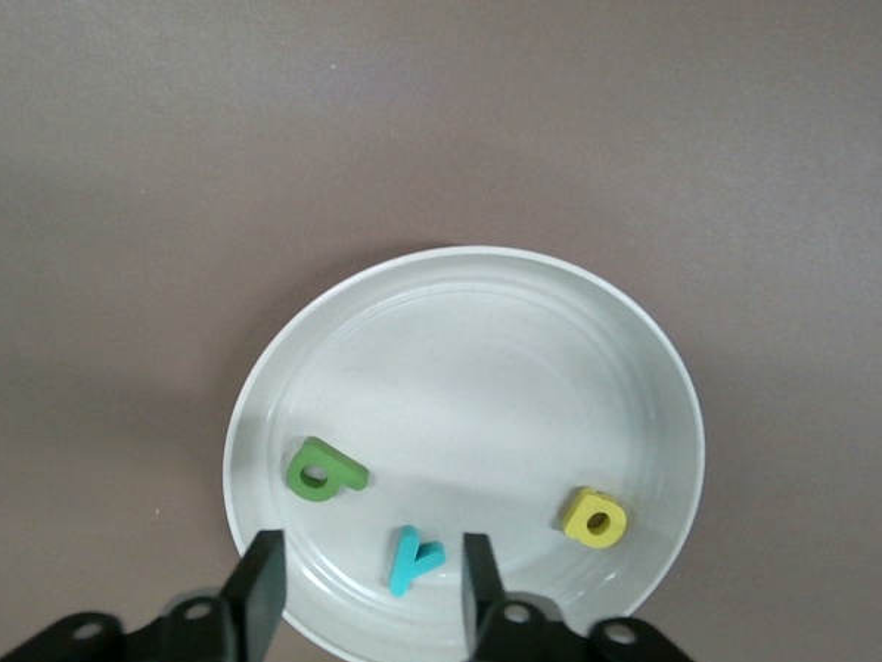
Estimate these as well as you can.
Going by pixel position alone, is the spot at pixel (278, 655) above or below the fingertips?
The spot at pixel (278, 655) appears below the fingertips in the image.
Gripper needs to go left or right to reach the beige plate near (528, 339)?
The beige plate near (528, 339)? right.
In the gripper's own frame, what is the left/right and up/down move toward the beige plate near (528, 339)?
You'd move 0.060m to the right and 0.057m up.
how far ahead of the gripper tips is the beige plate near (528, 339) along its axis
The beige plate near (528, 339) is 0.082m ahead.
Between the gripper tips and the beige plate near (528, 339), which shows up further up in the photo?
In the photo, the beige plate near (528, 339) appears further up.
